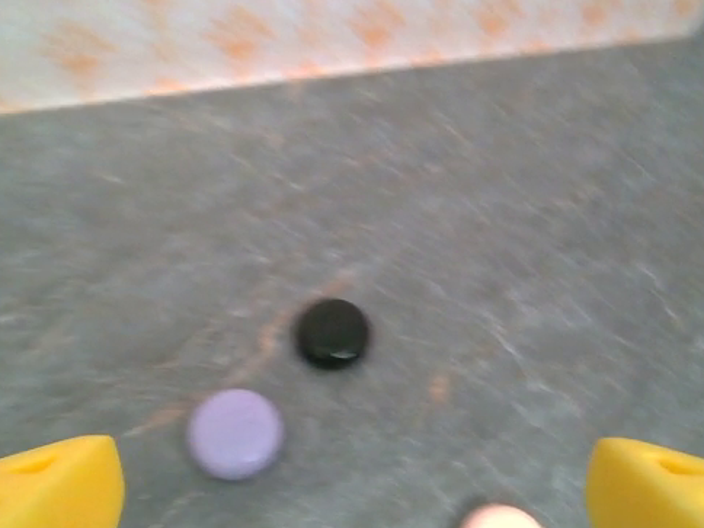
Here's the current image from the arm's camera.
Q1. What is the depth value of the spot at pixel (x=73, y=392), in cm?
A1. 33.3 cm

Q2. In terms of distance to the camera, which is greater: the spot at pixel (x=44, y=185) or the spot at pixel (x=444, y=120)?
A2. the spot at pixel (x=444, y=120)

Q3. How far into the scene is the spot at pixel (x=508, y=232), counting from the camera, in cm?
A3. 45.8 cm

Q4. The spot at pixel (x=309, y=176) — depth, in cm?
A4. 47.2 cm

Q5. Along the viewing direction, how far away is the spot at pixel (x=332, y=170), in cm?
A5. 47.9 cm

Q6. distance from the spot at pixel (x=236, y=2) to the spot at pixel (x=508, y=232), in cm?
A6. 31.4 cm

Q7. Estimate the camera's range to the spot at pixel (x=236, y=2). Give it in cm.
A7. 50.8 cm

